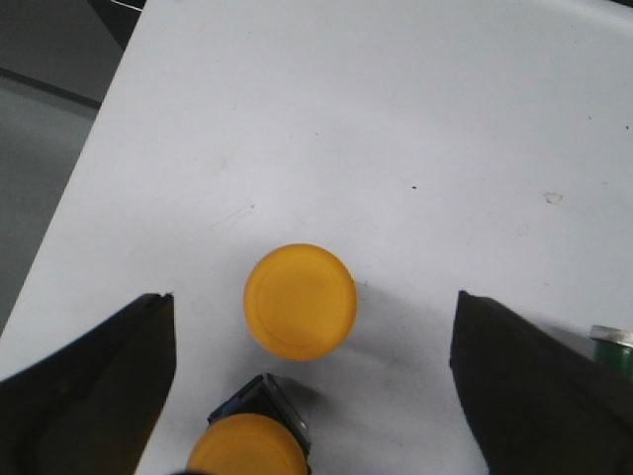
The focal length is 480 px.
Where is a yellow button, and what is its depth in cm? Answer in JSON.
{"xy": [300, 294], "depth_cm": 16.3}
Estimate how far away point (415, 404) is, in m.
0.23
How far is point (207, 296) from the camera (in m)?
0.24
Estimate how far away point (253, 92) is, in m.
0.26
